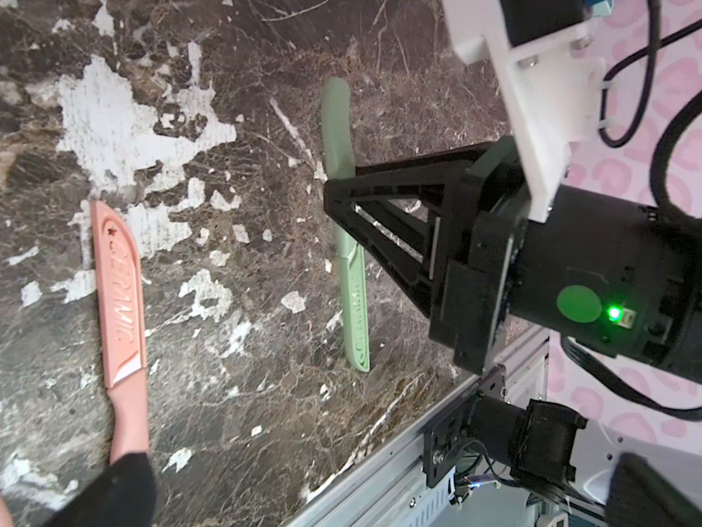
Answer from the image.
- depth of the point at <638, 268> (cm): 16
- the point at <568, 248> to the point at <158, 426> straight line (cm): 23
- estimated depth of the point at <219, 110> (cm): 27
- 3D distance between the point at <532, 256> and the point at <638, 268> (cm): 4
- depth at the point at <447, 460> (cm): 54
